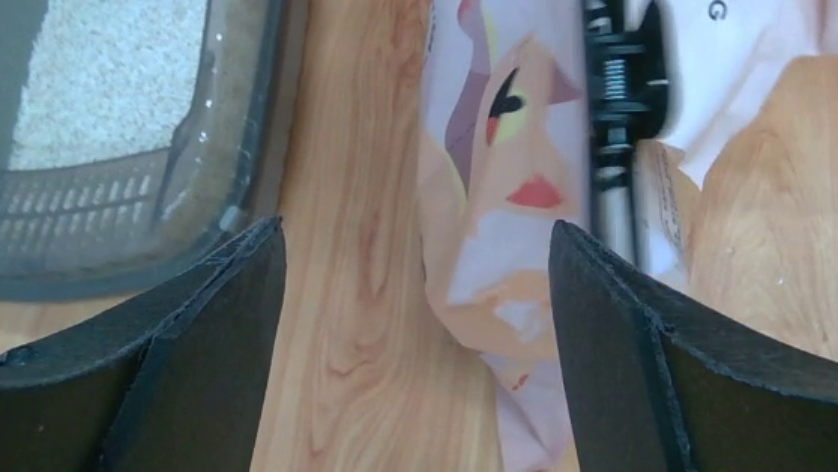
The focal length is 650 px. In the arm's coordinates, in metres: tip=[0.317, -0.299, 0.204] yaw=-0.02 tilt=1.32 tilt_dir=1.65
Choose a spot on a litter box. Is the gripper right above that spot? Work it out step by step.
Litter box: at (80, 220)
Where the gripper would land: (497, 297)
Error right in the picture ≈ -0.231 m
Error up in the picture ≈ 0.061 m
Picture right, in the arm's axes = (cos(yaw), sin(yaw)) = (cos(-0.02), sin(-0.02)) = (1.000, -0.020)
Picture up, in the arm's axes = (-sin(yaw), cos(yaw)) = (0.020, 1.000)
Move = error right × picture right + error up × picture up = -0.231 × (1.000, -0.020) + 0.061 × (0.020, 1.000) = (-0.230, 0.066) m
Goal = tip + move = (0.317, -0.299) + (-0.230, 0.066) = (0.087, -0.233) m
Distance to move = √((-0.230)² + 0.066²) = 0.239 m
Lined up (within 0.02 m)? 0.239 ≥ 0.02, so no
